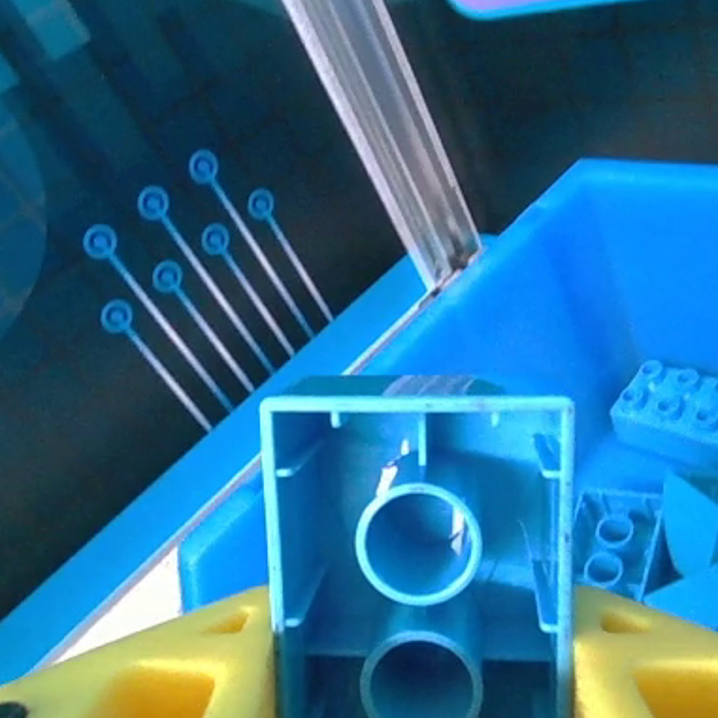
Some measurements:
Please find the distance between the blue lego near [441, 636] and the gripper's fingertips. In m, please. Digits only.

0.017

